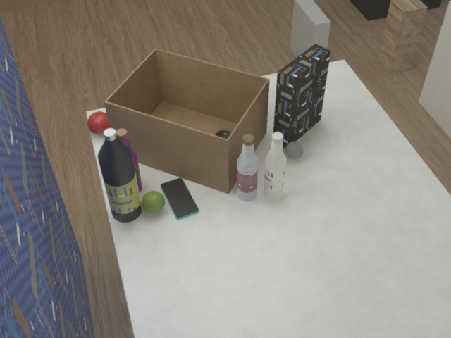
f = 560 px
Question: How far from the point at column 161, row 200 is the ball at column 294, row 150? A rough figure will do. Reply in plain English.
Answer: Around 0.4 m.

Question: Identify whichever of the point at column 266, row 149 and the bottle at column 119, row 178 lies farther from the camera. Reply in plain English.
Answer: That's the point at column 266, row 149.

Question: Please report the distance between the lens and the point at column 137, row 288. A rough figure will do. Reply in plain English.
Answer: Somewhere near 1.5 m.

